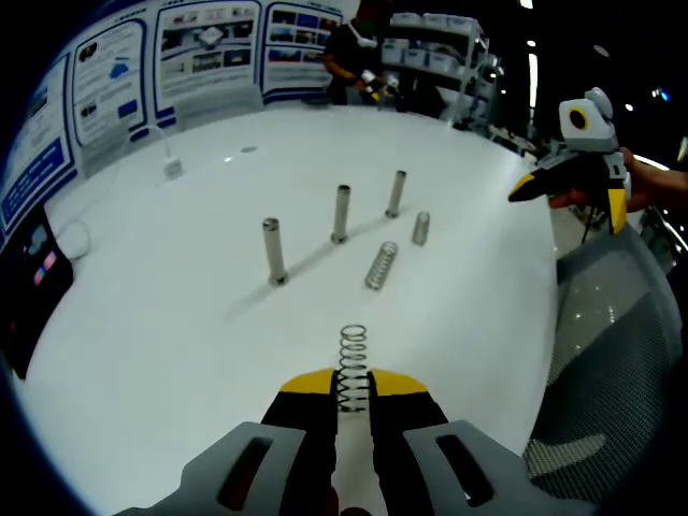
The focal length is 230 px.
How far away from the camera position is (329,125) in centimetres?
62.8

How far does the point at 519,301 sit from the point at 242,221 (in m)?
0.32

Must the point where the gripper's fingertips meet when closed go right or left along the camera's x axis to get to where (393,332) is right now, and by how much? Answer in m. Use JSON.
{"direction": "right", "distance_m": 0.031}

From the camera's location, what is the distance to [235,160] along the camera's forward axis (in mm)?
366

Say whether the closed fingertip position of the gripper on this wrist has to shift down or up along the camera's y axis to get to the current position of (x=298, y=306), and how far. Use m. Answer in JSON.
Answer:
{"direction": "up", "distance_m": 0.025}

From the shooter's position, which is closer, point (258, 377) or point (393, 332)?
point (258, 377)

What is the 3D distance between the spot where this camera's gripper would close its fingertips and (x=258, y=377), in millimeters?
64

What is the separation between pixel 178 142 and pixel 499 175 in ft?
3.29

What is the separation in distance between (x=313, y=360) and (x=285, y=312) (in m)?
0.04

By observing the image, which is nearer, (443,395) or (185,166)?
(443,395)

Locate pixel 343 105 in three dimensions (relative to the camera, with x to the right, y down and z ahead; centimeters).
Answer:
(-2.6, -95.8, 115.0)

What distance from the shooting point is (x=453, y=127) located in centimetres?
117.8

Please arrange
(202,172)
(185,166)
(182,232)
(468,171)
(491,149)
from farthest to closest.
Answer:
(491,149) > (468,171) > (185,166) > (202,172) > (182,232)

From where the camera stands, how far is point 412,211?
0.29 meters

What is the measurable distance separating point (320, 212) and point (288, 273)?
0.10m

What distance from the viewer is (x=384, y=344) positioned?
0.505 feet

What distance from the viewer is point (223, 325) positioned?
0.485 ft

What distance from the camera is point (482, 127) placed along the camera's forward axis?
262.4cm

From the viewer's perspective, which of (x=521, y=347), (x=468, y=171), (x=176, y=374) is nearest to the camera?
(x=176, y=374)

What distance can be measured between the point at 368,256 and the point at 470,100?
340.0cm

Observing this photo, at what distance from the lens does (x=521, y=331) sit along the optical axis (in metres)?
0.17

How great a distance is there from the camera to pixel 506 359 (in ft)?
0.48

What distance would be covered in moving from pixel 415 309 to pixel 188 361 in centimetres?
18.0

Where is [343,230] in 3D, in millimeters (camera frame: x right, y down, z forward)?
(-4, -31, 216)

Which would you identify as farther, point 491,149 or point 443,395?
point 491,149

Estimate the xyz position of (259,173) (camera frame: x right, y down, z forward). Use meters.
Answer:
(-0.141, -0.144, 0.327)

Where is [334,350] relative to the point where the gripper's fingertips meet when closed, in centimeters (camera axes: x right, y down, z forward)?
(-1.2, 0.1, 3.2)
